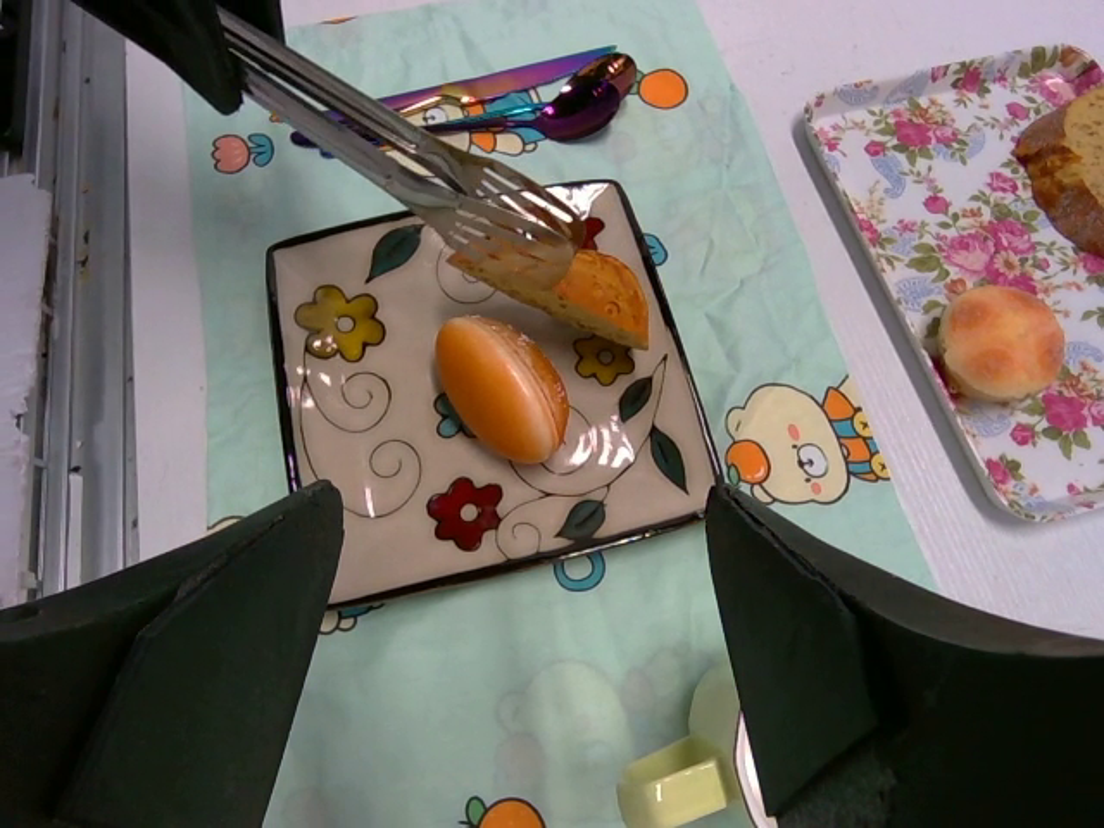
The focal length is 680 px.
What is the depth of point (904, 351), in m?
0.39
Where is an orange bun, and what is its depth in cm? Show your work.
Position in the image: (501, 380)
Edges: (446, 322), (556, 448)
Size in pixels = √((556 − 446)² + (448 − 322)²) = 167 px
True size ≈ 8.3 cm
Distance from the camera = focal length × true size ÷ size in pixels = 680 × 8.3 ÷ 167 = 33.8 cm
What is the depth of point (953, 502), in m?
0.36
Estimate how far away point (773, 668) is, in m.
0.10
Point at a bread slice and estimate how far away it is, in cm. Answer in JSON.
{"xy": [1060, 150], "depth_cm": 41.2}
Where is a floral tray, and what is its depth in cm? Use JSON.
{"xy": [915, 147], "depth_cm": 43.8}
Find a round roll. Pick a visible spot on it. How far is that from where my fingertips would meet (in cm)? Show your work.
Where the fingertips would meet: at (523, 499), depth ≈ 14.9 cm
Round roll: at (1003, 340), depth ≈ 35.1 cm
Ahead = object depth − fingertip depth = 35.1 − 14.9 = 20.2 cm
Right of the fingertips ≈ 24.3 cm
Down from the fingertips ≈ -6.0 cm
Distance = √(ahead² + right² + down²) = √(20.2² + 24.3² + (-6.0)²) = 32.2 cm
